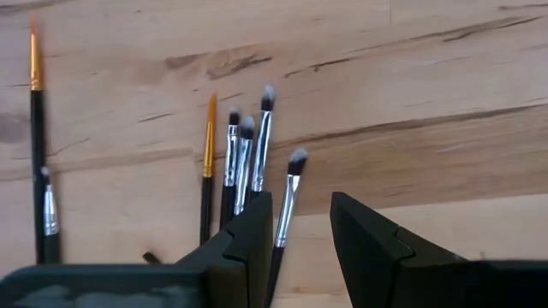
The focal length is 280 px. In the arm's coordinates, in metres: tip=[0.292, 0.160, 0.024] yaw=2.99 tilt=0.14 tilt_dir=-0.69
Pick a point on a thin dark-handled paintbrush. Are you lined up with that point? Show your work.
Thin dark-handled paintbrush: pixel (297, 159)
Where the gripper would land: (308, 173)
Error right in the picture: about -0.005 m
Error up in the picture: about 0.007 m
Picture right, in the arm's axes = (cos(yaw), sin(yaw)) = (cos(2.99), sin(2.99)) = (-0.989, 0.151)
Picture up, in the arm's axes = (-sin(yaw), cos(yaw)) = (-0.151, -0.989)
Move = error right * picture right + error up * picture up = -0.005 * (-0.989, 0.151) + 0.007 * (-0.151, -0.989) = (0.004, -0.008) m
New position = tip + move = (0.292, 0.160) + (0.004, -0.008) = (0.296, 0.152) m
Length of the move = sqrt(0.004^2 + (-0.008)^2) = 0.009 m
Lined up (within 0.02 m)? 0.009 < 0.02, so yes
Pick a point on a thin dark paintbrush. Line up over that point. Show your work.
Thin dark paintbrush: pixel (37, 81)
Where the gripper would land: (308, 173)
Error right in the picture: about -0.137 m
Error up in the picture: about 0.045 m
Picture right, in the arm's axes = (cos(yaw), sin(yaw)) = (cos(2.99), sin(2.99)) = (-0.989, 0.151)
Picture up, in the arm's axes = (-sin(yaw), cos(yaw)) = (-0.151, -0.989)
Move = error right * picture right + error up * picture up = -0.137 * (-0.989, 0.151) + 0.045 * (-0.151, -0.989) = (0.129, -0.065) m
New position = tip + move = (0.292, 0.160) + (0.129, -0.065) = (0.421, 0.095) m
Length of the move = sqrt(0.129^2 + (-0.065)^2) = 0.144 m
Lined up already (within 0.02 m)? 0.144 >= 0.02, so no
